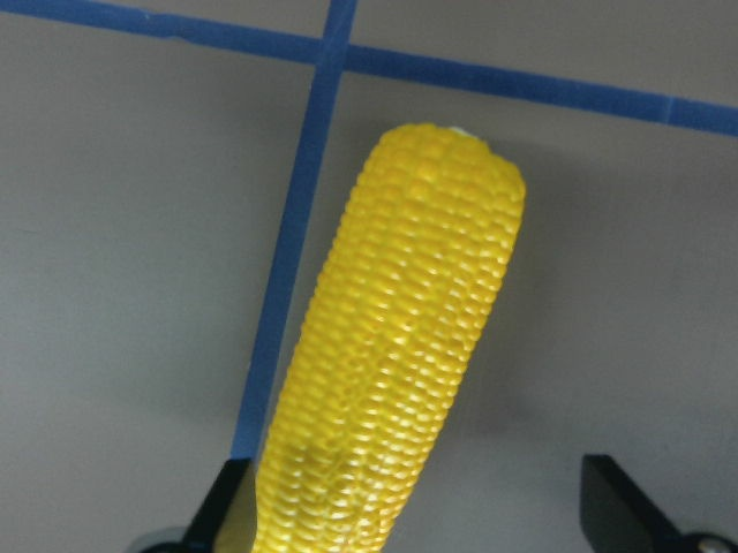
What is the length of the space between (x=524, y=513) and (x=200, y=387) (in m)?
0.124

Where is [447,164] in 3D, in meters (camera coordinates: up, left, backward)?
(0.030, -0.020, -0.143)

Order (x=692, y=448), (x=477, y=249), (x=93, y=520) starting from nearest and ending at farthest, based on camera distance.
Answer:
(x=477, y=249), (x=692, y=448), (x=93, y=520)

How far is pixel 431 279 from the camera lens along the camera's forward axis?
0.141 meters

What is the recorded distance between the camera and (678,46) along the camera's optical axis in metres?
0.181

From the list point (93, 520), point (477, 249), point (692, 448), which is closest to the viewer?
point (477, 249)

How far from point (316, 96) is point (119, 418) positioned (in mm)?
141

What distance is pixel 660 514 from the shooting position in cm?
11.3

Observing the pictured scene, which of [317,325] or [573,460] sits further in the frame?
[573,460]

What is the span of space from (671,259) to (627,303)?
0.068 feet

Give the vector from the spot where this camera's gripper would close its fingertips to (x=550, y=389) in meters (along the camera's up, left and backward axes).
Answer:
(0.019, -0.049, -0.023)

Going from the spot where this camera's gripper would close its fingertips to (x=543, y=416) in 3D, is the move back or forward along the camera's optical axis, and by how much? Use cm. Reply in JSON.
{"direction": "forward", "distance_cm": 2.3}

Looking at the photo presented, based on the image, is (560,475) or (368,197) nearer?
(368,197)

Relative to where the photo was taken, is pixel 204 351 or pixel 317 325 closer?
pixel 317 325

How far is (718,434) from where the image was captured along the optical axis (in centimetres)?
17.7

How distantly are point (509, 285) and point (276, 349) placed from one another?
0.086m

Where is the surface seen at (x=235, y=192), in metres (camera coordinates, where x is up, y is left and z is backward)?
(0.031, 0.051, -0.197)

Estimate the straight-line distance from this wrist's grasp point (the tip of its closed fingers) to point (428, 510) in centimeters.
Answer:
3.7

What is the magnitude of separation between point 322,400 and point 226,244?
79mm

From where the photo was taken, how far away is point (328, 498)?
0.145 metres

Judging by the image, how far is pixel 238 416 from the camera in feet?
0.641

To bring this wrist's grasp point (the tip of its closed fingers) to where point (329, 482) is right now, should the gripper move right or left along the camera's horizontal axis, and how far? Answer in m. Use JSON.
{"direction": "left", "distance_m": 0.024}

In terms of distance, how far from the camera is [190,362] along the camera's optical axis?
7.78 inches

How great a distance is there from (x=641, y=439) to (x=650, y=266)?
59mm

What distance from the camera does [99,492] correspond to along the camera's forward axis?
20.1cm

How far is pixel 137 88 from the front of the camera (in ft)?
0.661

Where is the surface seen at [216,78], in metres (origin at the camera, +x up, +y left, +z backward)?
(0.073, 0.059, -0.198)
